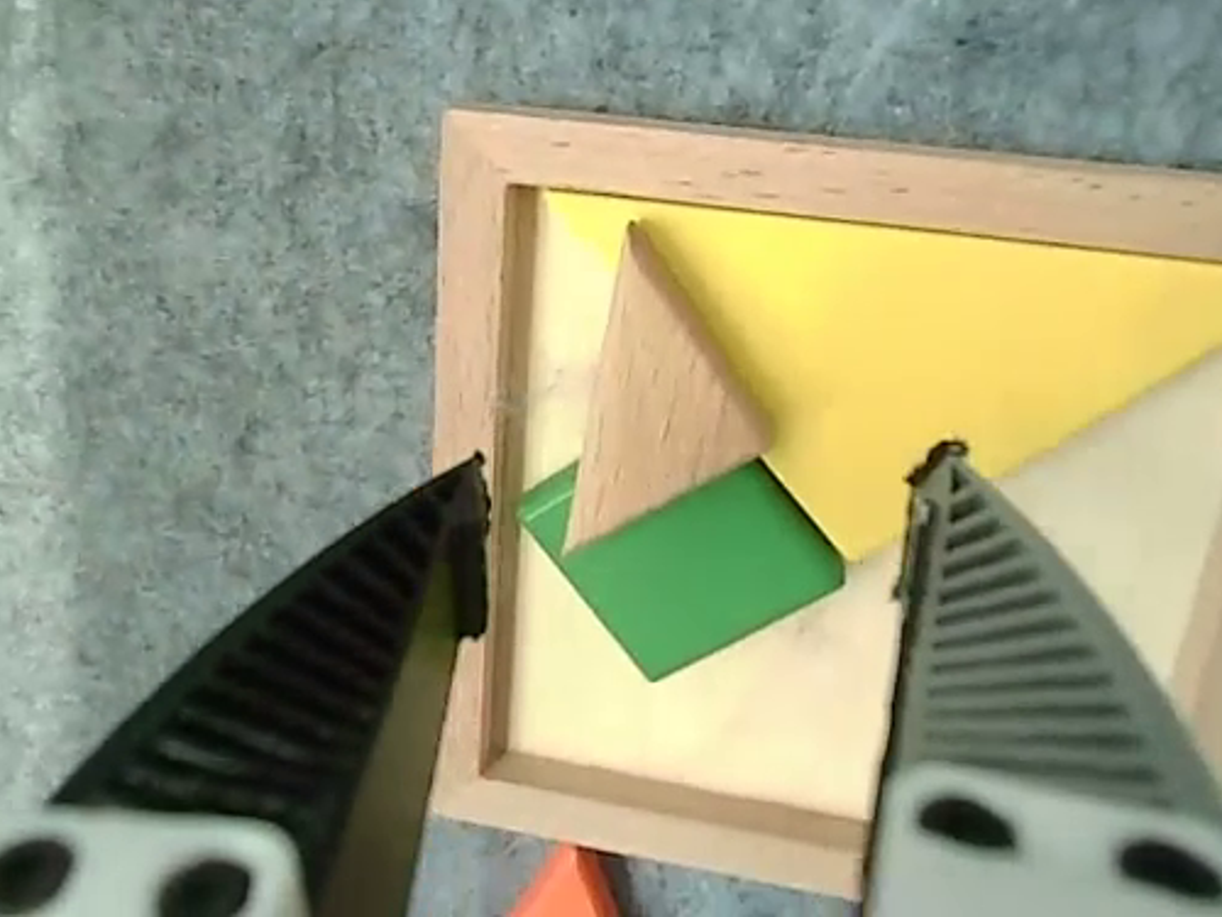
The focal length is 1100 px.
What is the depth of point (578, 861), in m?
0.19
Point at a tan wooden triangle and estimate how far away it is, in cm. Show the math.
Position in the image: (661, 407)
Edges: (597, 385), (761, 411)
Size in the image = sqrt((761 - 597)^2 + (411 - 385)^2) = 166 px
Real size: about 2.3 cm
Depth = focal length * real size / size in the image = 1100 * 2.3 / 166 = 15.2 cm
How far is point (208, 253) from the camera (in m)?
0.17
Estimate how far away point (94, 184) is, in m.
0.17
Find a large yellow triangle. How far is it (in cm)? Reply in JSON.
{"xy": [966, 333], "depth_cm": 14.2}
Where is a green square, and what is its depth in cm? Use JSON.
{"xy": [697, 573], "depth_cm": 16.2}
